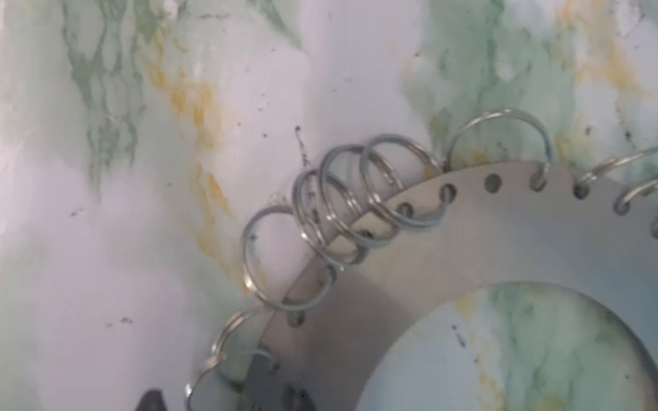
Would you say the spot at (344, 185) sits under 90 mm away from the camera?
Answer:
nope
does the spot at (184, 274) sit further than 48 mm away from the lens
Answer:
yep
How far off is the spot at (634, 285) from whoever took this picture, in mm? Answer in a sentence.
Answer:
From the viewpoint of this photo, the spot at (634, 285) is 149 mm away.
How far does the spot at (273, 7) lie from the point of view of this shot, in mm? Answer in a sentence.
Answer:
Looking through the camera, the spot at (273, 7) is about 114 mm away.
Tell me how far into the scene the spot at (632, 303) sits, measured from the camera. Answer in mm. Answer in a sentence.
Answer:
The z-distance from the camera to the spot at (632, 303) is 150 mm.
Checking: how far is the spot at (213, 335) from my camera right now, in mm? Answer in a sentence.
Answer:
The camera is separated from the spot at (213, 335) by 120 mm.
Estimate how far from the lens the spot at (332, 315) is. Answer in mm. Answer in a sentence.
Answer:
The camera sees the spot at (332, 315) at a depth of 124 mm.
